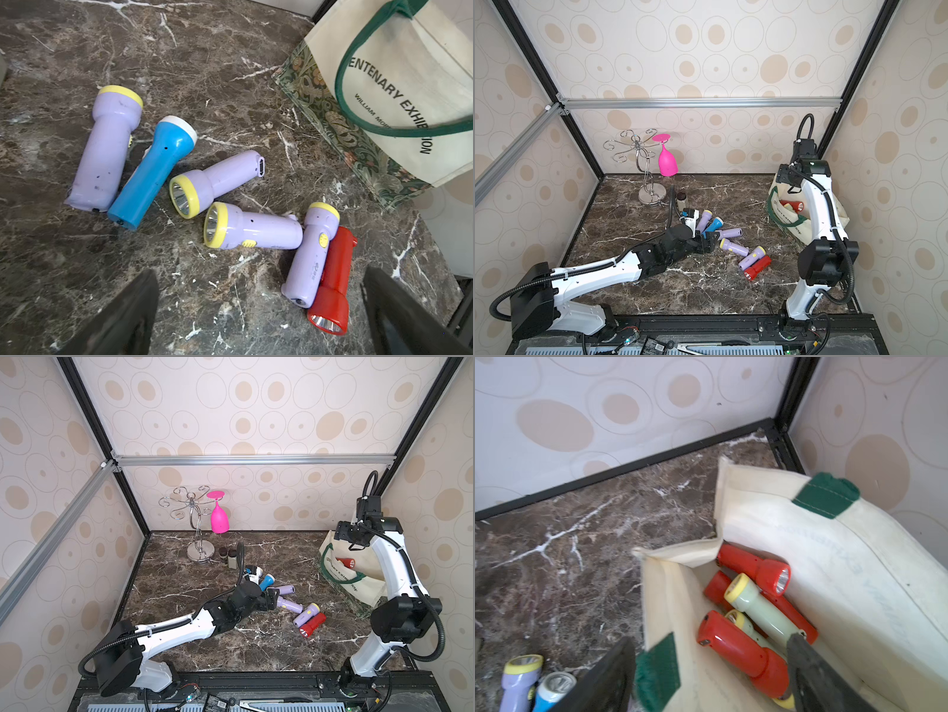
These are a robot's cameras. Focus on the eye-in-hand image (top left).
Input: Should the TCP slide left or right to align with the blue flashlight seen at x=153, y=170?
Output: Left
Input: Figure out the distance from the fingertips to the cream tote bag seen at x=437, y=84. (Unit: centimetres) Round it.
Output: 31 centimetres
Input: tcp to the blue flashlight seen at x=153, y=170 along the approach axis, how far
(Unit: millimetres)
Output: 144 millimetres
